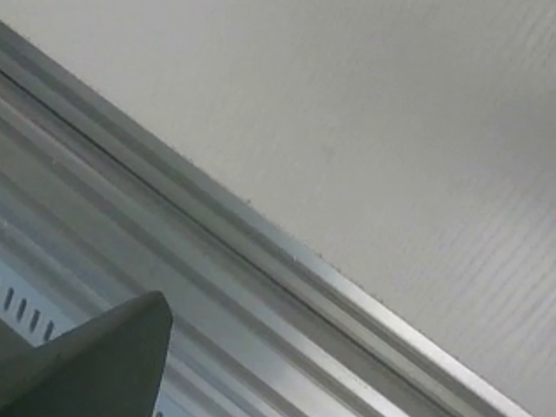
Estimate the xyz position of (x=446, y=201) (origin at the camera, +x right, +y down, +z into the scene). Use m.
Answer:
(0.074, -0.003, 0.296)

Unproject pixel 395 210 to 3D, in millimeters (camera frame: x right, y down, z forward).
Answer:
(53, 1, 308)

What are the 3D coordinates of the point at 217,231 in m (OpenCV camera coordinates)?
(-0.030, 0.012, 0.359)

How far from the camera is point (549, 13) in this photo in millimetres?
260

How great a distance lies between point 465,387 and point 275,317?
102 mm

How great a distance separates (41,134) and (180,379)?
0.155m

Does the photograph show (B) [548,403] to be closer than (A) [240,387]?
Yes

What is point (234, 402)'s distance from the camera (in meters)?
0.374

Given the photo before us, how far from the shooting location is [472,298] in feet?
0.983

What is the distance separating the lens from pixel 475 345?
0.998ft

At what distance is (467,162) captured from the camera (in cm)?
28.8

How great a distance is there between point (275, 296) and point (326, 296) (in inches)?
1.13

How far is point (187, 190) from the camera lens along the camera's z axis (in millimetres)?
361

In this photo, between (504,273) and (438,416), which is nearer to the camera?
(504,273)

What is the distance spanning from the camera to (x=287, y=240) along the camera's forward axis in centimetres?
33.9

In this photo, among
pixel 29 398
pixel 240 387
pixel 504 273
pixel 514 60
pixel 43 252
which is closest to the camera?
pixel 29 398

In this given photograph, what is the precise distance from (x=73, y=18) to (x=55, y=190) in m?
0.095

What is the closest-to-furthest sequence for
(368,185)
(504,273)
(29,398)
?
(29,398) → (504,273) → (368,185)

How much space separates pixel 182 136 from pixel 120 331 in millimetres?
237

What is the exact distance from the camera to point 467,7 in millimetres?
274

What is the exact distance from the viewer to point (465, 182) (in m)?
0.290

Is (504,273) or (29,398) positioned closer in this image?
(29,398)

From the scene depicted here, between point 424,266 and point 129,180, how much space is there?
0.166 metres
